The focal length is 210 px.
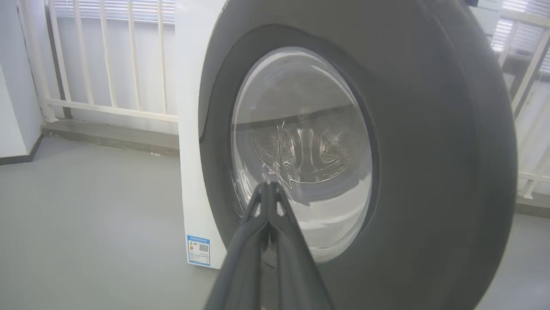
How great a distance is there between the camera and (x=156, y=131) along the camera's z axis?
163.5 centimetres

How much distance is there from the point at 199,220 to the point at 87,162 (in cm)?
113.8

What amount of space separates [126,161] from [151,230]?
28.63 inches

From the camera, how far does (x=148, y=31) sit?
1.229m

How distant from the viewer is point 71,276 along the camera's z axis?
575 mm

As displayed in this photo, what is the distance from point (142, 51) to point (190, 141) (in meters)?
1.237

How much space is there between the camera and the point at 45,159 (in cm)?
117.6

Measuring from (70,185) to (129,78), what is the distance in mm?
786

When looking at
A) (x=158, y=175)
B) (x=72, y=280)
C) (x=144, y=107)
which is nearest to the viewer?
(x=72, y=280)

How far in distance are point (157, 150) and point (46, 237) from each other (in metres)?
0.809

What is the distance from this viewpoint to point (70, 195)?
909mm

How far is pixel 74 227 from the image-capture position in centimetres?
74.4

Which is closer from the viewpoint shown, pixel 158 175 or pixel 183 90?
pixel 183 90

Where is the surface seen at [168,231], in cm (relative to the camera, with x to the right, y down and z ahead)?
(-40.5, 24.6, 79.0)

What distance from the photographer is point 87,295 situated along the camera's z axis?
537 millimetres

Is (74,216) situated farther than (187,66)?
Yes

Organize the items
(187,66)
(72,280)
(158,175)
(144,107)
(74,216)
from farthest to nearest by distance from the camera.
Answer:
(144,107) → (158,175) → (74,216) → (72,280) → (187,66)

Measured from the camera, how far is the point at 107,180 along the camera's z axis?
1.056 metres

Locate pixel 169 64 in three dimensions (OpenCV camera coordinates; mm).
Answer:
(-682, -651, 1326)

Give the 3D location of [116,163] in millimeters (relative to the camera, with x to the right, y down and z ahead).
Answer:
(-954, -15, 1237)

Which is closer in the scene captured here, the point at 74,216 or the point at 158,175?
the point at 74,216

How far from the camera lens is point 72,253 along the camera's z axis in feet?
2.120

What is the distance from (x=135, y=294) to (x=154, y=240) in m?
0.204
